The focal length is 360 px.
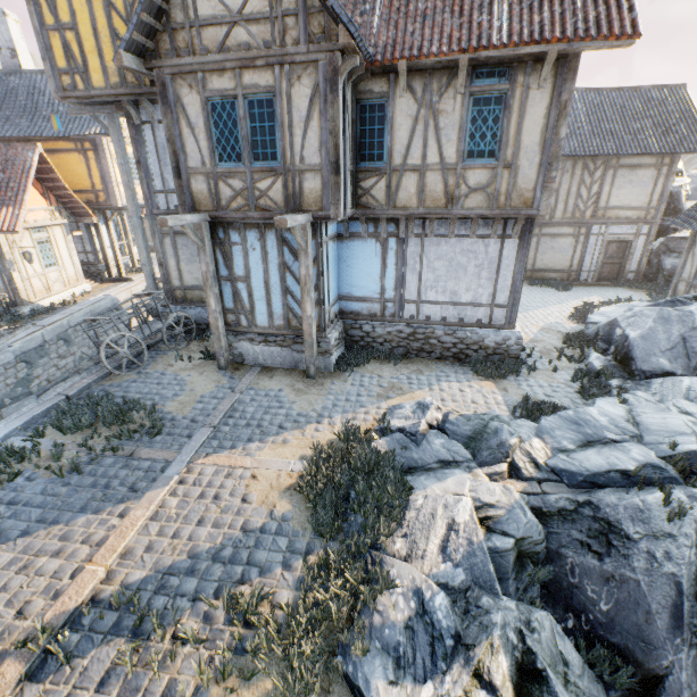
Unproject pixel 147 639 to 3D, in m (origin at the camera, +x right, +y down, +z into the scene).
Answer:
(-2.27, 3.28, 4.05)

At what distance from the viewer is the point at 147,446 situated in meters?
7.16

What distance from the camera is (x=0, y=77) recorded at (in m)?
17.4

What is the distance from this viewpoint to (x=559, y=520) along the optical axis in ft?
18.6

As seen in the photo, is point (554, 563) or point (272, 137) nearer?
point (554, 563)

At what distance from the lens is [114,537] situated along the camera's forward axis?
5.20 meters

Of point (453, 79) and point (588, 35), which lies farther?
point (453, 79)

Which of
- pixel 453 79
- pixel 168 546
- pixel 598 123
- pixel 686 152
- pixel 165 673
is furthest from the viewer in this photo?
pixel 598 123

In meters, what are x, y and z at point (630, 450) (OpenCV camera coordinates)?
(5.04, 1.83, 6.53)

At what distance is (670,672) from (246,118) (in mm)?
11389

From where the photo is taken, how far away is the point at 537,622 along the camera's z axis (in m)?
4.27

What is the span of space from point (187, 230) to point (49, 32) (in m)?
6.80

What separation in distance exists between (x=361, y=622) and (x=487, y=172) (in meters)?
8.72

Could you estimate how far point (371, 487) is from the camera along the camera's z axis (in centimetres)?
583

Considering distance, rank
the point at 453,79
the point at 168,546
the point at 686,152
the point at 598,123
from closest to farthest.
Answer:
the point at 168,546 → the point at 453,79 → the point at 686,152 → the point at 598,123

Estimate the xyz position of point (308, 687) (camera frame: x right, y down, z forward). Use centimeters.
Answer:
(-40, 336, 357)

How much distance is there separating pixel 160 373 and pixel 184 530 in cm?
578

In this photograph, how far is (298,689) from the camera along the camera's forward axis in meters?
3.48

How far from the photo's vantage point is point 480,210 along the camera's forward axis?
854 centimetres

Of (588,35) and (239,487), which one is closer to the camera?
(239,487)

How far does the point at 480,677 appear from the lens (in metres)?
3.39

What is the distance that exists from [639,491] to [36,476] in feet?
33.3

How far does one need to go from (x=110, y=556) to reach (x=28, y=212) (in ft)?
53.7
